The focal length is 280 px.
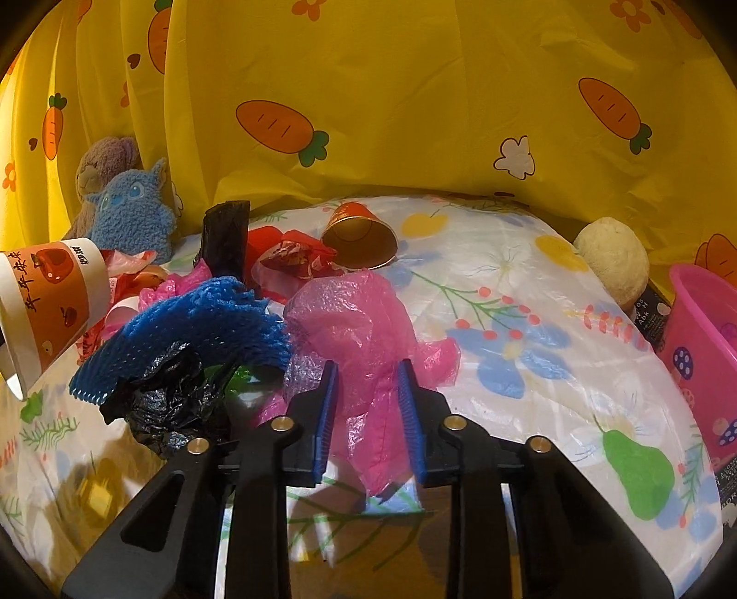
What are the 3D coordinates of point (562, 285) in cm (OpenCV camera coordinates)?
(20.2, -1.7, 24.3)

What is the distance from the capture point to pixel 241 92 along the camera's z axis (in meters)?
0.323

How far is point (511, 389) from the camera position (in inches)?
6.72

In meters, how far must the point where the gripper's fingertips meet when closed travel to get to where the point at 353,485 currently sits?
0.065

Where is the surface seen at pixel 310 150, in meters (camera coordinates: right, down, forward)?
(-0.089, -0.240, 0.401)

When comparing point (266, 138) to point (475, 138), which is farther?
point (266, 138)

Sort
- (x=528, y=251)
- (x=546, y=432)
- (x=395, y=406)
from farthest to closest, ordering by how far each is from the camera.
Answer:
(x=528, y=251)
(x=546, y=432)
(x=395, y=406)

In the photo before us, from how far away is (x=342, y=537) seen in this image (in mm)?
108

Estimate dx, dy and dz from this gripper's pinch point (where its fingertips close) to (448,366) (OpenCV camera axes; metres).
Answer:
(0.053, 0.006, 0.051)

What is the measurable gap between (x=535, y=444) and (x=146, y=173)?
0.569m

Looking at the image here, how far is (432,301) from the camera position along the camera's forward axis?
25.1 centimetres

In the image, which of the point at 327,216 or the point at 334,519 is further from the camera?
the point at 327,216

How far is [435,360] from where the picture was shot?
177 millimetres

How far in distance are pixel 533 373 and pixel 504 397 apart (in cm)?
3.3

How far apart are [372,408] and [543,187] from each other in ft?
1.261

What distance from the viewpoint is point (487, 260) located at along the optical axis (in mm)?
281

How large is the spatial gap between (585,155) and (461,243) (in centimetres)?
30.1

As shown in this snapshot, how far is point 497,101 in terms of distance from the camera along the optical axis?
248 mm

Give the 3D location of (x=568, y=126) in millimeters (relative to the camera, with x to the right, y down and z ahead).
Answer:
(311, -269, 292)

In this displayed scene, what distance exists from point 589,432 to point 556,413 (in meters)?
0.030

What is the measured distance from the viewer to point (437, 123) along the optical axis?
0.960 ft

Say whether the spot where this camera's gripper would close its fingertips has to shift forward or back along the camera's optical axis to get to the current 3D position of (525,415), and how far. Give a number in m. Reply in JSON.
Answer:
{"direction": "forward", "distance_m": 0.023}

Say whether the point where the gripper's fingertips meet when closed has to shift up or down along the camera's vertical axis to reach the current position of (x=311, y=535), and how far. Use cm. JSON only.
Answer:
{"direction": "down", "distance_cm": 8.5}

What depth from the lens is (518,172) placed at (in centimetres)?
30.5

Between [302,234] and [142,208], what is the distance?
34.2cm

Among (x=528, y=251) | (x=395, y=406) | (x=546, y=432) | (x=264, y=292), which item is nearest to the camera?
(x=395, y=406)

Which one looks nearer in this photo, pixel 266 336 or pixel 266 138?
pixel 266 336
